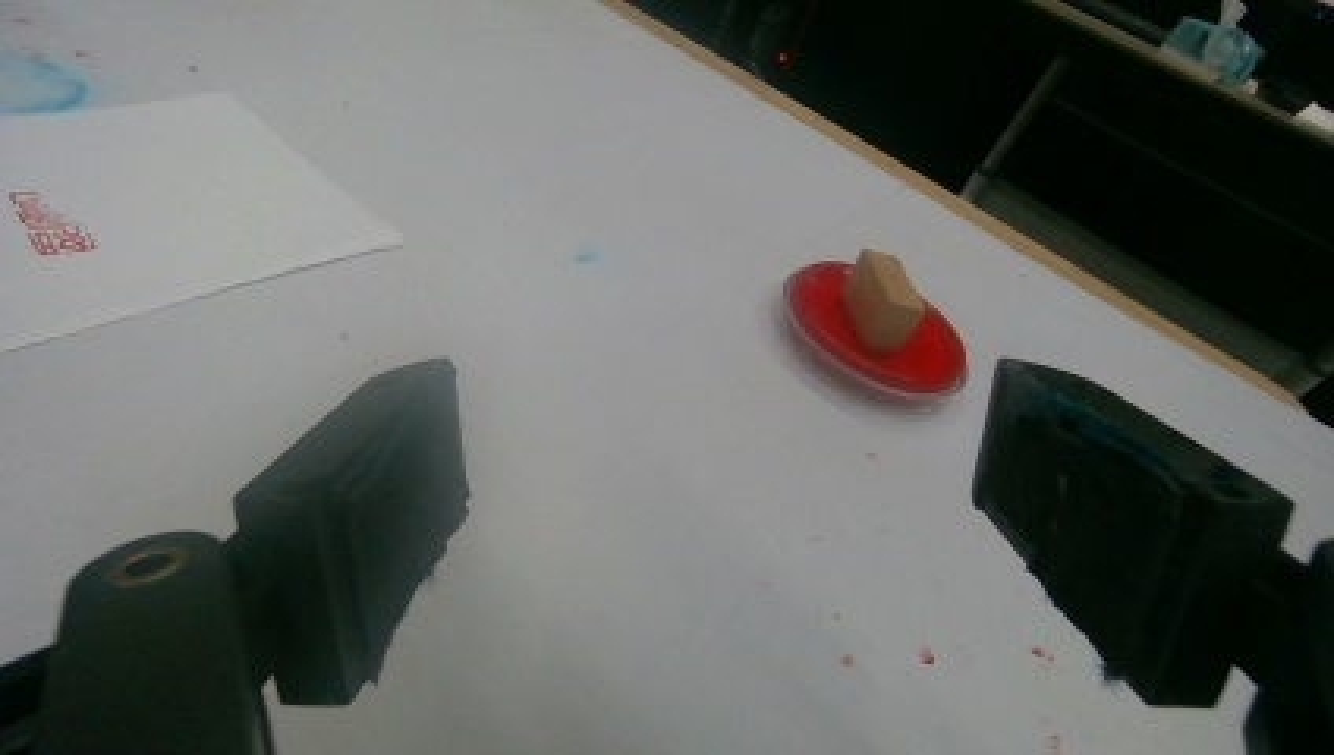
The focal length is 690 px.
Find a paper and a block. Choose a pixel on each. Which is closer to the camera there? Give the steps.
Paper: at (165, 206), depth ≈ 21.5 cm
Block: at (882, 303), depth ≈ 24.6 cm
Depths: 21.5 < 24.6
Closer to the camera: paper
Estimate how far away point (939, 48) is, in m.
1.51
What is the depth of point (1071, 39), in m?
0.98
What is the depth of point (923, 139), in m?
1.61
